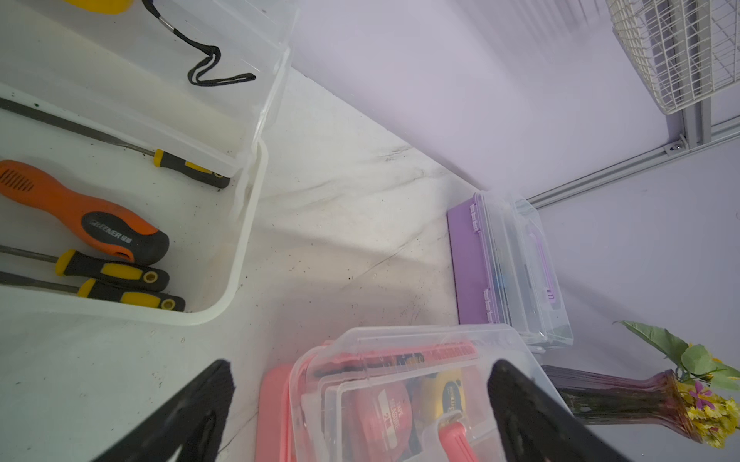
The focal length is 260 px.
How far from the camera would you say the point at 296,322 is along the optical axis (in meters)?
0.274

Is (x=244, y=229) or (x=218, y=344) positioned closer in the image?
(x=244, y=229)

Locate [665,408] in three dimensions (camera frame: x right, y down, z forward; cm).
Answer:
(49.9, 28.1, 42.9)

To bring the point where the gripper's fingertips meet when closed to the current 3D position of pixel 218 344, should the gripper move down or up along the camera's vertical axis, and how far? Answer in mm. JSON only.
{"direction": "down", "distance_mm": 44}

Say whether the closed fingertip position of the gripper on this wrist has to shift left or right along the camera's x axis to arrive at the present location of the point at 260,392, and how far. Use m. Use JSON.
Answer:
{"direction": "left", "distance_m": 0.094}

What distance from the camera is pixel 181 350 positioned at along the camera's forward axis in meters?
0.207

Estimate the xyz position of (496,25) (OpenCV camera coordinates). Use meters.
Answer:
(0.189, -0.273, 0.371)

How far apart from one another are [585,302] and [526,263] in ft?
1.197

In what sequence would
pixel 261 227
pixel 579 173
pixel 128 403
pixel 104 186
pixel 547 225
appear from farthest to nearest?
1. pixel 547 225
2. pixel 579 173
3. pixel 261 227
4. pixel 104 186
5. pixel 128 403

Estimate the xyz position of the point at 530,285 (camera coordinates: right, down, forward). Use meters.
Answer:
(0.272, 0.089, 0.425)

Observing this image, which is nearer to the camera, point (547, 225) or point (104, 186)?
point (104, 186)

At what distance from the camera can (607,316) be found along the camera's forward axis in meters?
0.612

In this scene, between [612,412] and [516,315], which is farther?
[612,412]

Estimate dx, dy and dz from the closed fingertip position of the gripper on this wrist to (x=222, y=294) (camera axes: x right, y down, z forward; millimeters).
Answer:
(-96, -8, 79)

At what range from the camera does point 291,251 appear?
11.59 inches

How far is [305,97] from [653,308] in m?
0.815

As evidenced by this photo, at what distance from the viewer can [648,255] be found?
587 mm

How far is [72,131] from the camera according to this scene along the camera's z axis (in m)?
0.203

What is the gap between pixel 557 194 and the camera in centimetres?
74.3

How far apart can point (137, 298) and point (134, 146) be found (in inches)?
5.05

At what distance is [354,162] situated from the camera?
1.351ft

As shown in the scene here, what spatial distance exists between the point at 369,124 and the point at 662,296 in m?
0.714

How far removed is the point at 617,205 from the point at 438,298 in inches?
22.77

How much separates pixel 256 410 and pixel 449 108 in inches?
20.28

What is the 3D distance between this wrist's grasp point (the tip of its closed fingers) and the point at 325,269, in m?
0.226

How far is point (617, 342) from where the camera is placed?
590 millimetres

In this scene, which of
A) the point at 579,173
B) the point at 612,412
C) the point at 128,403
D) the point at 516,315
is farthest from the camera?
the point at 579,173
